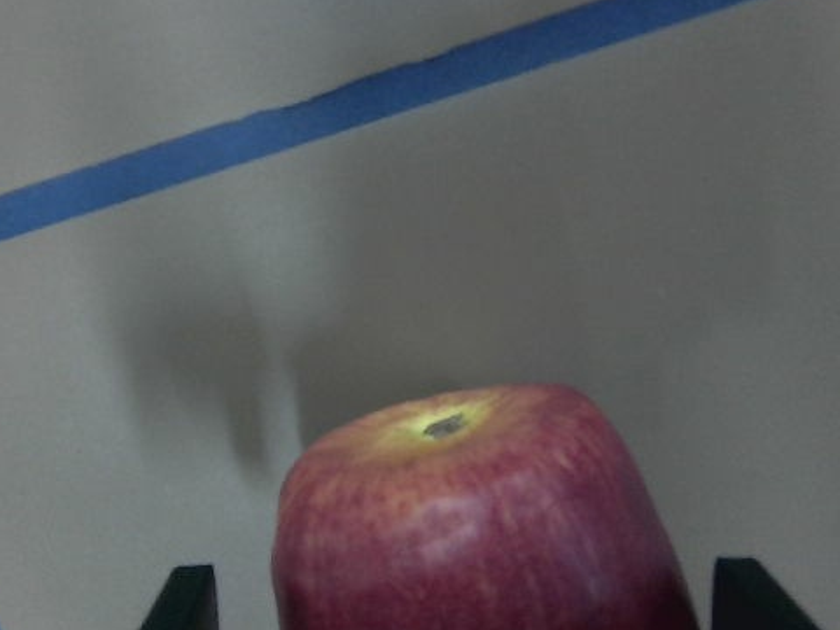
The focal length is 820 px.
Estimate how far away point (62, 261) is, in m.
0.181
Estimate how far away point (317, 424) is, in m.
0.188
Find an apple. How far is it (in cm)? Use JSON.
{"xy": [471, 555], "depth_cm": 12.4}
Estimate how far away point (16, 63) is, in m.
0.172
